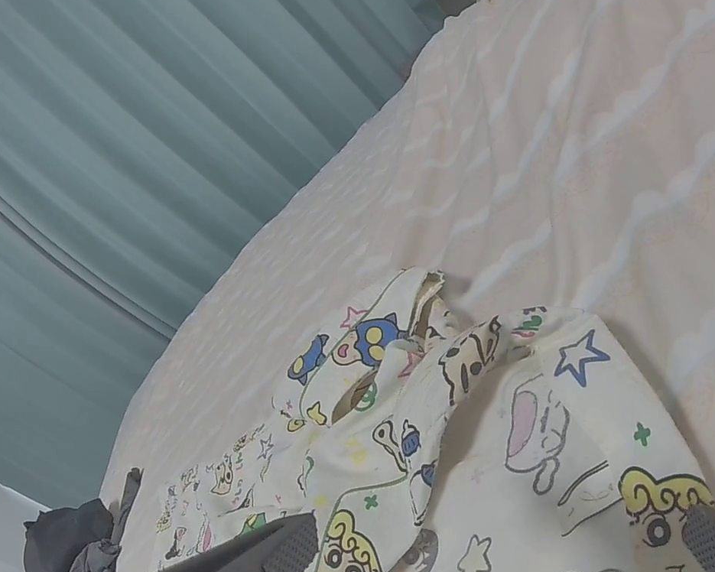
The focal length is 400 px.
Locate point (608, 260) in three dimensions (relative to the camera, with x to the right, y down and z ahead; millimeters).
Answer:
(130, -16, 180)

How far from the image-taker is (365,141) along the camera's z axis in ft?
3.130

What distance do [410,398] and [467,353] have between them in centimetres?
4.1

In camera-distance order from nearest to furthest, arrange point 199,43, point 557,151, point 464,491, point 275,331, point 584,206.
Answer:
point 464,491, point 584,206, point 557,151, point 275,331, point 199,43

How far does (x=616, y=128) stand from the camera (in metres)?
0.214

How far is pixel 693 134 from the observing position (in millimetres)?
170

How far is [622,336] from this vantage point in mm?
151

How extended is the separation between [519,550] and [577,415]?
0.063m

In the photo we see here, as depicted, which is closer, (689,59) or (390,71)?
(689,59)

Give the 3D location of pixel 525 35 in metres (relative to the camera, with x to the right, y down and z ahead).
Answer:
(0.140, -0.240, 0.315)

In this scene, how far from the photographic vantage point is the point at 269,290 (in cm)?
72.7

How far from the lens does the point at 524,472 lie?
0.473 ft

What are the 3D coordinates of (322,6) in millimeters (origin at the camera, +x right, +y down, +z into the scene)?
(-183, -983, 1301)

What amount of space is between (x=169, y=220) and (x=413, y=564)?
1.618 m

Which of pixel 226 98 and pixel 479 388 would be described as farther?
pixel 226 98

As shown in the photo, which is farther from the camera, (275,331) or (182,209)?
(182,209)

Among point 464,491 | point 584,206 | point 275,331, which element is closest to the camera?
point 464,491

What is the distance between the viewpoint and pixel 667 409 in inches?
4.51

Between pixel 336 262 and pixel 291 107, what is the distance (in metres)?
1.102

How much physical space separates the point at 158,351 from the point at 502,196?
1793mm

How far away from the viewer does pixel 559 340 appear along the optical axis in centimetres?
15.3

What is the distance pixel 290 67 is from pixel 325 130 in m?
0.256

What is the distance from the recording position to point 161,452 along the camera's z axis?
0.717 metres
